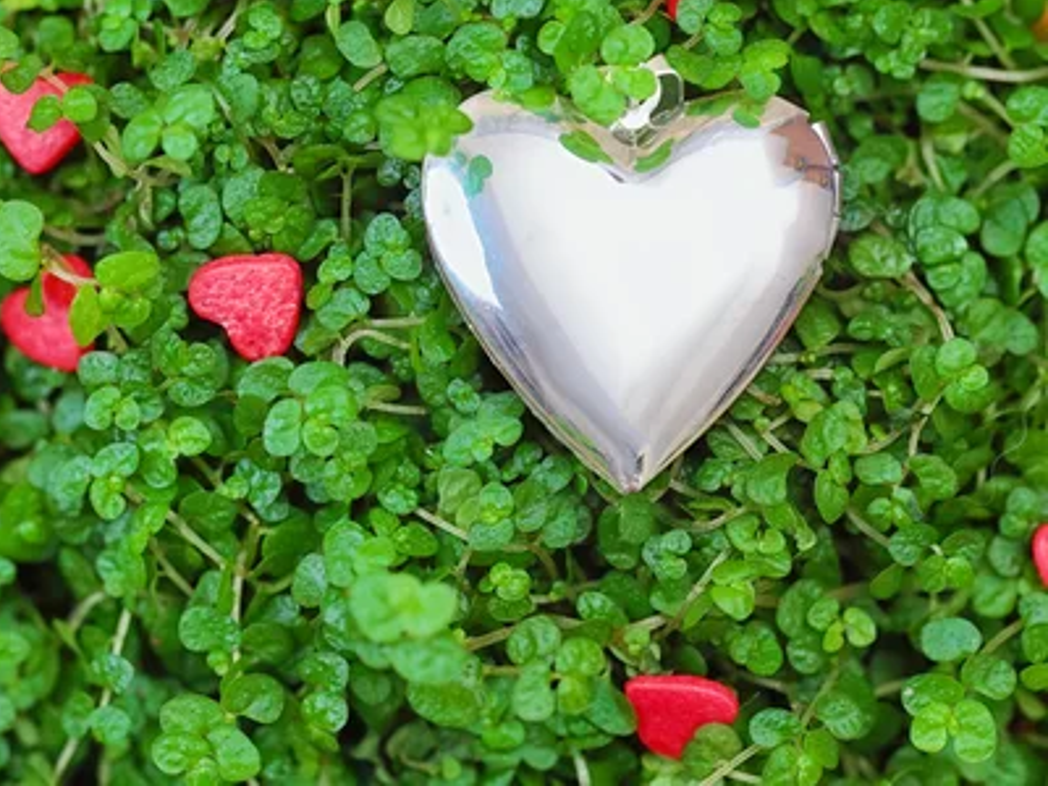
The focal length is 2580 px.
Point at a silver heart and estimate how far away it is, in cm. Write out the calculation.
Position in the image: (632, 265)
Edge pixels: (449, 286), (831, 239)
Apparent span = √((831 − 449)² + (286 − 239)²) = 385 px
Real span ≈ 3.7 cm
Distance = focal length × real span ÷ apparent span = 2580 × 3.7 ÷ 385 = 24.8 cm
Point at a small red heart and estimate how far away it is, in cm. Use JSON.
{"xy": [677, 708], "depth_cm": 24.9}
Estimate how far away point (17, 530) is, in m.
0.265
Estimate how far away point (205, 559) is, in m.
0.260
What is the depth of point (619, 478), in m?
0.248
